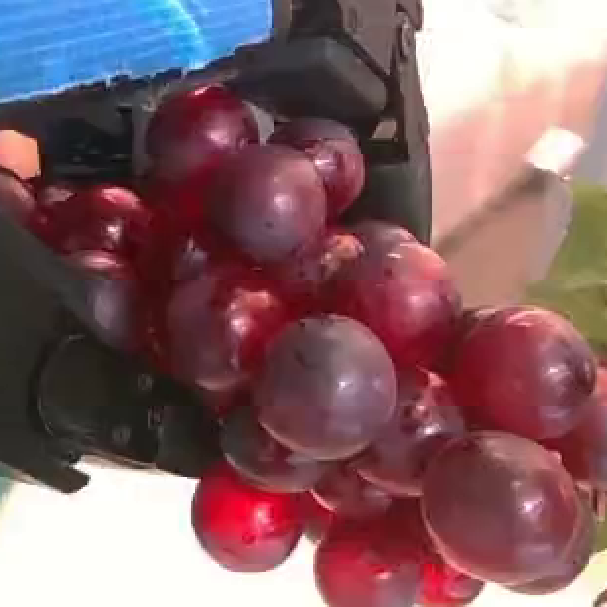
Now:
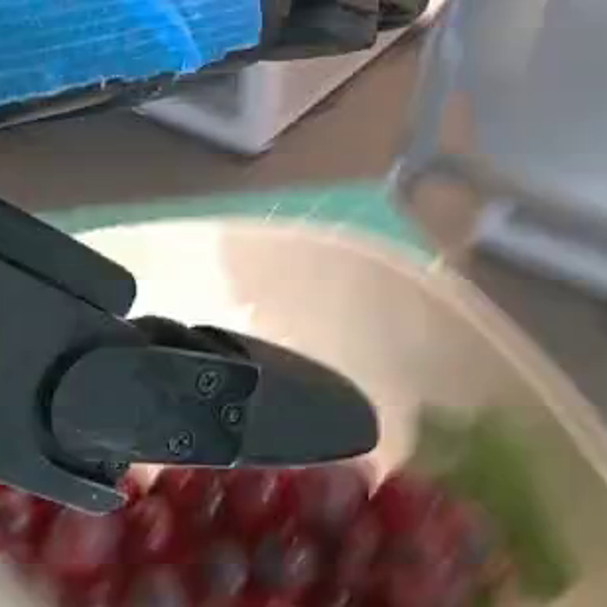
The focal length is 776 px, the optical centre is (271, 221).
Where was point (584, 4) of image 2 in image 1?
out of view
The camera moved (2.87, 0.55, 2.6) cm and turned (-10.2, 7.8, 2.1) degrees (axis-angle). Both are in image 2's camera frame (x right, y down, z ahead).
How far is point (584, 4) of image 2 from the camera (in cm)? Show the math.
Match in image 1: out of view, so can't triangulate
Depth by eye ≈ 93.7 cm
